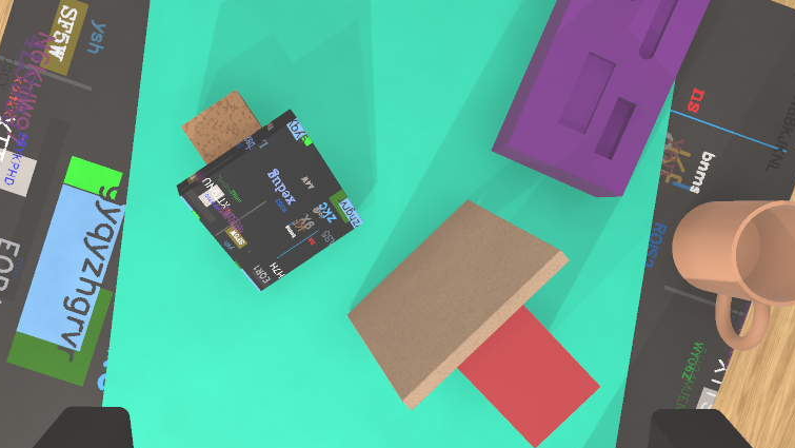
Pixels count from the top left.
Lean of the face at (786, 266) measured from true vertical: 0 degrees
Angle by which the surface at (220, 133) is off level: 0 degrees
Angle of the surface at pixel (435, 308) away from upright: 18 degrees
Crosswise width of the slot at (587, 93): 20 millimeters
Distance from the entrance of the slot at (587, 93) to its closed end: 4 millimeters
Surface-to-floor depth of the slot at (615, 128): 10 millimeters
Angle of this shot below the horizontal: 84 degrees
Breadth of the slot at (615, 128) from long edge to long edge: 14 millimeters
